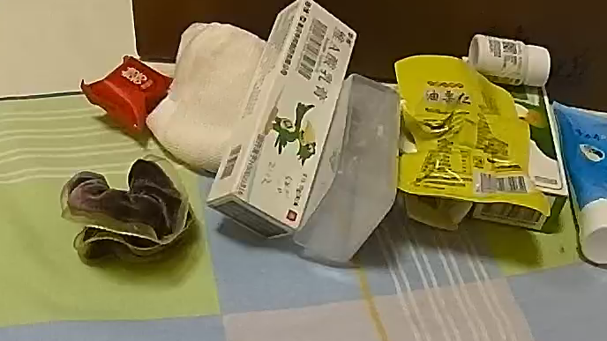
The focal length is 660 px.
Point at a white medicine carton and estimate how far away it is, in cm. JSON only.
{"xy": [265, 179], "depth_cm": 30.1}
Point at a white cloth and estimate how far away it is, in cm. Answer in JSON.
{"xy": [215, 63], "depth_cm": 34.4}
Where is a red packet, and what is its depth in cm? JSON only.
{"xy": [132, 87], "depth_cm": 37.0}
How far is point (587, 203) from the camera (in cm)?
31.6
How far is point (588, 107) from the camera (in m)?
0.398
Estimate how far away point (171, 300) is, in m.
0.305
